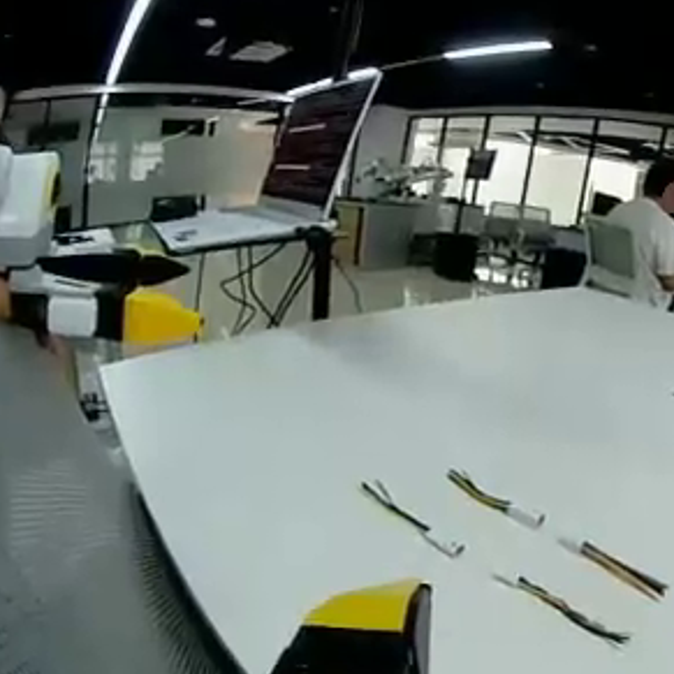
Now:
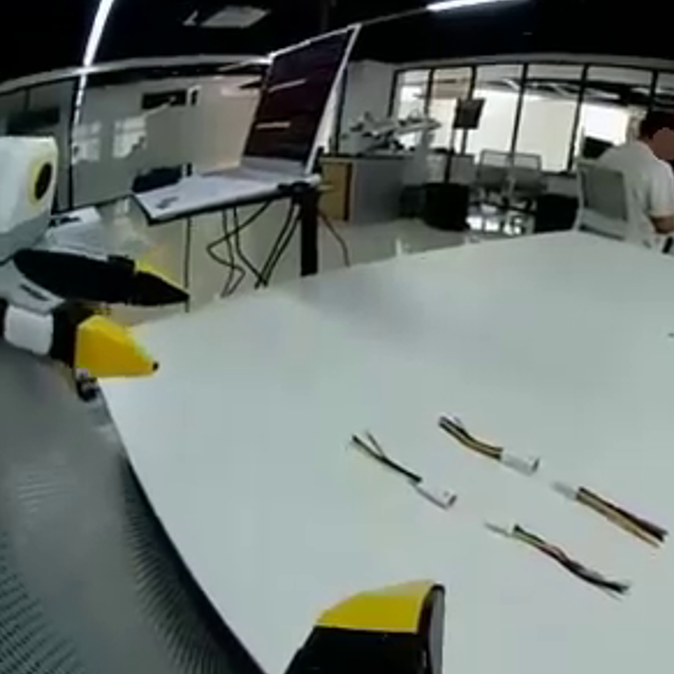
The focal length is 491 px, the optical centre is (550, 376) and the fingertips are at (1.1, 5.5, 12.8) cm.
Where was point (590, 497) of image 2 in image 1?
[594, 552]
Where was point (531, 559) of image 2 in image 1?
[535, 609]
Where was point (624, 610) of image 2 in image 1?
[625, 660]
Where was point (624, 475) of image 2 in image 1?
[627, 531]
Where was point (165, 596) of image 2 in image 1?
[175, 628]
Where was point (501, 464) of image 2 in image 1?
[508, 517]
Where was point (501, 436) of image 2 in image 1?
[505, 491]
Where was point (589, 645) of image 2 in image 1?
out of view
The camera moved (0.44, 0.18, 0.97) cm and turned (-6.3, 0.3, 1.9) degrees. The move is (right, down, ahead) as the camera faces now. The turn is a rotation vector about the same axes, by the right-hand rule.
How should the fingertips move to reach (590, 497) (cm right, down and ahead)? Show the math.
Match in image 1: (594, 552)
Lens distortion: small
With the camera's turn undone = (594, 552) rotated by (6.3, -0.3, -1.9) degrees = (595, 492)
Shift in x = 595 - 590 = 5 px, too small to triangulate
Estimated depth ≈ 32.5 cm
Right of the camera ≈ 2.7 cm
Down from the camera ≈ 8.3 cm
Offset = (right, down, depth) - fingertips = (2.7, 8.3, 32.5) - (1.1, 5.5, 12.8) = (1.6, 2.8, 19.7) cm
Between the fingers? no
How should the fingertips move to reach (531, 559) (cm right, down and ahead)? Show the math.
Match in image 1: (535, 609)
Lens distortion: too large to triangulate
Estimated depth ≈ 26.9 cm
Right of the camera ≈ -1.1 cm
Down from the camera ≈ 10.6 cm
Offset = (right, down, depth) - fingertips = (-1.1, 10.6, 26.9) - (1.1, 5.5, 12.8) = (-2.2, 5.1, 14.1) cm
Between the fingers? no
